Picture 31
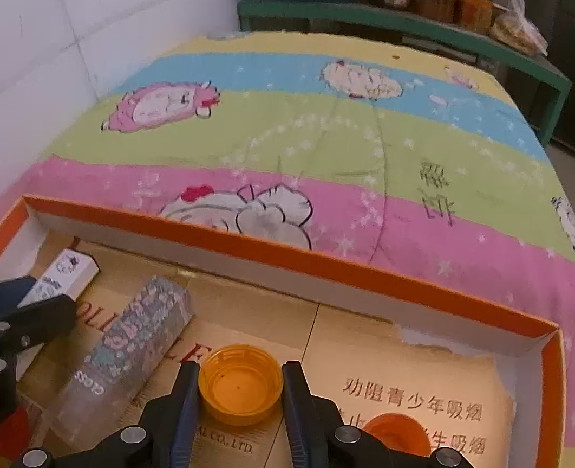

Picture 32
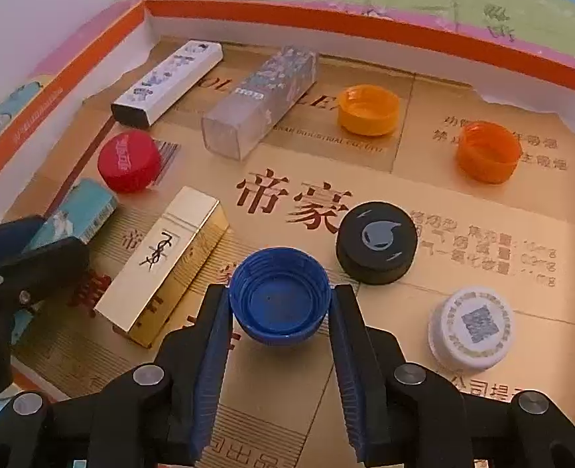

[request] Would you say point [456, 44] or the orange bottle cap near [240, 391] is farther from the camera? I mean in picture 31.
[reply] point [456, 44]
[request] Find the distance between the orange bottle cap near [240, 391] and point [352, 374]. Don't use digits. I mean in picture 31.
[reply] two inches
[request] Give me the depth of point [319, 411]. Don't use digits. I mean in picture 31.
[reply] three inches
